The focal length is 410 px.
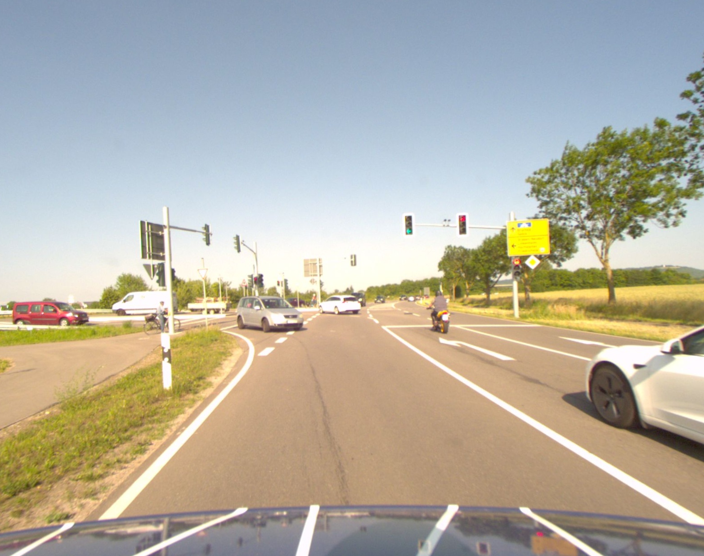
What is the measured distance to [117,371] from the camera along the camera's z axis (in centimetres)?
1040

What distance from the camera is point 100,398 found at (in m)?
7.13

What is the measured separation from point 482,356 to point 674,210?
24.7 metres

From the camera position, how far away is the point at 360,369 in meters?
9.03

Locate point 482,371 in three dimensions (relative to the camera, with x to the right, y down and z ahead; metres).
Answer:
(2.63, 1.95, 8.61)

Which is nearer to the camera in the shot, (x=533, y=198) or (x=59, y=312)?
(x=59, y=312)

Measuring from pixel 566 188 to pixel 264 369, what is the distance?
31.6 metres

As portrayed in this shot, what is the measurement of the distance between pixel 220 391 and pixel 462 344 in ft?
27.2

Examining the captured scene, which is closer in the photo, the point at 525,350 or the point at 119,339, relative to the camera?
the point at 525,350

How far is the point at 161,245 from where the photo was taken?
19.0 metres

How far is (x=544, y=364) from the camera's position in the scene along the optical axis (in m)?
9.41

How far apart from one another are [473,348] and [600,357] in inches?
119

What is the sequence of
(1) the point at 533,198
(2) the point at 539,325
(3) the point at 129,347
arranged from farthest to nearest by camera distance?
1. (1) the point at 533,198
2. (2) the point at 539,325
3. (3) the point at 129,347

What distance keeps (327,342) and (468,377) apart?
23.7 feet

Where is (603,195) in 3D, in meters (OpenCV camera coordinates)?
(15.33, -4.99, 27.13)

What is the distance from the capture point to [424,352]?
11434 mm

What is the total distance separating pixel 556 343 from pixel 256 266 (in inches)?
987

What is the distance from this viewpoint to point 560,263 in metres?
45.1

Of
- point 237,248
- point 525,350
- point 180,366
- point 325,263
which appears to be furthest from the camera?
point 325,263

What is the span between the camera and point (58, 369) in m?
11.2

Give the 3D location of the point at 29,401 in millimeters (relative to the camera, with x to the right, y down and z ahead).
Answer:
(-6337, 2415, 7355)

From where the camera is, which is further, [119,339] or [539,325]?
[539,325]

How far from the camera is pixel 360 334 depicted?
56.1 feet
